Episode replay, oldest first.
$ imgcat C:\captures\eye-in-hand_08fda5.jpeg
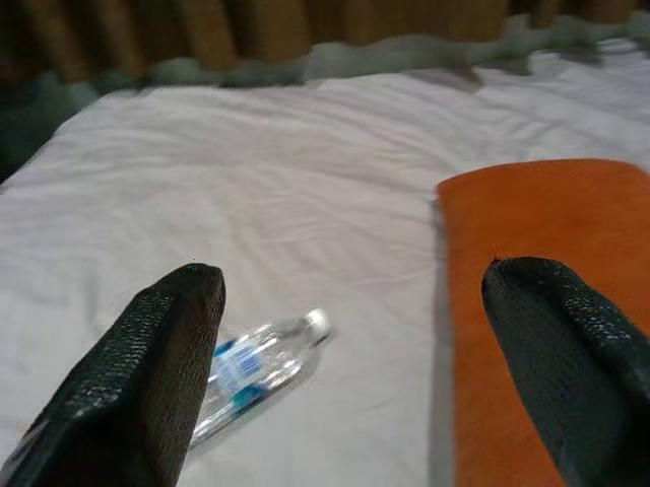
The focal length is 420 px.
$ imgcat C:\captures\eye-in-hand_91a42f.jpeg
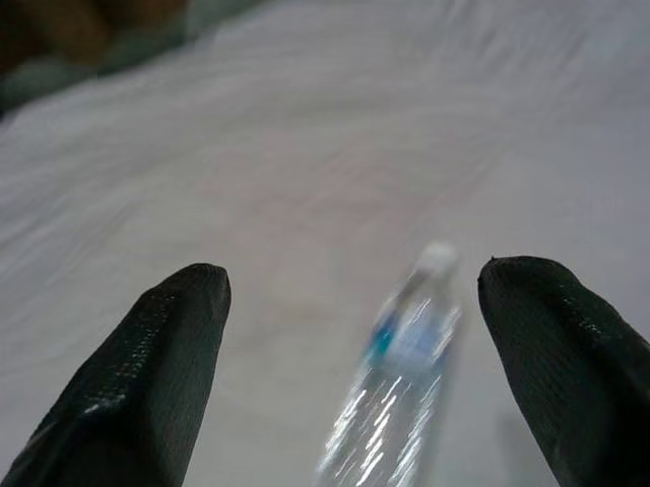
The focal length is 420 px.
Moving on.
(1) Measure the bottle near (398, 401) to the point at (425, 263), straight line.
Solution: 12.3cm.
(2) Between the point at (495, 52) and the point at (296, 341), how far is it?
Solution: 46.2cm.
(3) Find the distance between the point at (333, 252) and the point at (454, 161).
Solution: 16.2cm.
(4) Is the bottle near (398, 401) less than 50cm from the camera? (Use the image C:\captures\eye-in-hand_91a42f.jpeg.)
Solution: Yes.
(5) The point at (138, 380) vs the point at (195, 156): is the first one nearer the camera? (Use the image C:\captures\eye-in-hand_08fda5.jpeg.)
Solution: Yes.
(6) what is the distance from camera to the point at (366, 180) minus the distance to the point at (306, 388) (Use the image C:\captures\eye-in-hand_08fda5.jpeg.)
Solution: 25.2cm.
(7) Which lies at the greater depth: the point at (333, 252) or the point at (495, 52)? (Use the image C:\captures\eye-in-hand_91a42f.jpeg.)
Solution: The point at (495, 52).
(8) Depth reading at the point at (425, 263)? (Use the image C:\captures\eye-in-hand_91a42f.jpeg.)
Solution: 34.8cm.
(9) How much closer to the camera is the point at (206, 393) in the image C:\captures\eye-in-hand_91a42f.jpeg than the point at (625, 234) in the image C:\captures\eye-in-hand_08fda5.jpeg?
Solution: 24.5cm.
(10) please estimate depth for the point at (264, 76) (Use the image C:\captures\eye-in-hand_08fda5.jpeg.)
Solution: 90.5cm.
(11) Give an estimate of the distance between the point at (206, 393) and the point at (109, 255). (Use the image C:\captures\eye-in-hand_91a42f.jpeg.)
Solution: 41.5cm.
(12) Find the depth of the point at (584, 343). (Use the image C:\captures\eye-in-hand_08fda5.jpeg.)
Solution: 6.5cm.
